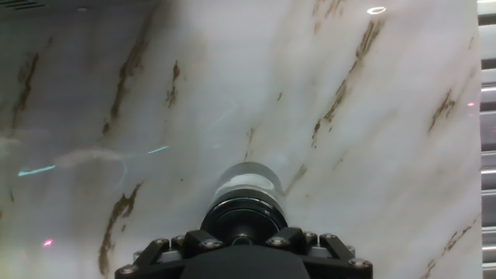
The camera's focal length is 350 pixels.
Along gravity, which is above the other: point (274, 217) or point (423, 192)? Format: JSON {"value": "point (274, 217)"}
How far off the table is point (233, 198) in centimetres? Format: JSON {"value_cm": 10.0}
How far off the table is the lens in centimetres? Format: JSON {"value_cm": 33.6}
